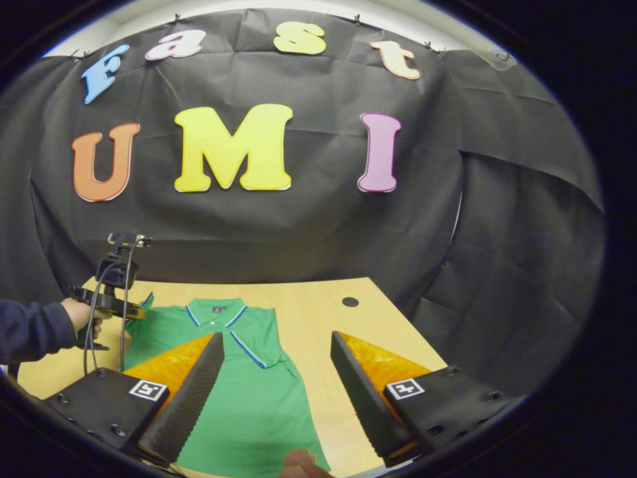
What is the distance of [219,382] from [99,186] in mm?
756

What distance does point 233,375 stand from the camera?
1.128ft

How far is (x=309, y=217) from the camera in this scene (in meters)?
0.680

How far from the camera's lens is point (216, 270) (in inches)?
26.34

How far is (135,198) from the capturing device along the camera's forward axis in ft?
1.628

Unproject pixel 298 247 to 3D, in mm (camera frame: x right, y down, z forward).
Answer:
(-64, 30, 715)

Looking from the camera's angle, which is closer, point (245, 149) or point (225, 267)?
point (245, 149)

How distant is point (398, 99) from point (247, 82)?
1.706ft

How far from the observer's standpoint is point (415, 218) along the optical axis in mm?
783

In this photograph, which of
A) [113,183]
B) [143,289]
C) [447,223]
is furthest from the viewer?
[447,223]

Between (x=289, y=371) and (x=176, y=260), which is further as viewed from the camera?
(x=176, y=260)

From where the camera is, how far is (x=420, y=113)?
2.072 feet

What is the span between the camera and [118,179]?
451 mm

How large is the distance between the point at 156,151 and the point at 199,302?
0.553 metres

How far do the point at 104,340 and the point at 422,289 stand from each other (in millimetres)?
1213

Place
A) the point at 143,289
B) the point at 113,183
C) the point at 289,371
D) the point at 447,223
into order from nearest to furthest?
1. the point at 289,371
2. the point at 113,183
3. the point at 143,289
4. the point at 447,223

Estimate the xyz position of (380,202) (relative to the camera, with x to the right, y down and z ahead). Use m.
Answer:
(0.214, -0.139, 0.723)

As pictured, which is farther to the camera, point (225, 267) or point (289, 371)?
point (225, 267)

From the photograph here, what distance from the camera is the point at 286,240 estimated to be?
0.691 m

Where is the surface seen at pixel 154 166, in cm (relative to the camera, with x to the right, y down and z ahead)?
(-47.9, -25.9, 49.0)

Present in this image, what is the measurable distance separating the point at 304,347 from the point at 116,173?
811mm

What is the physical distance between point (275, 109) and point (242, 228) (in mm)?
430

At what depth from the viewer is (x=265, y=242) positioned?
0.675 m
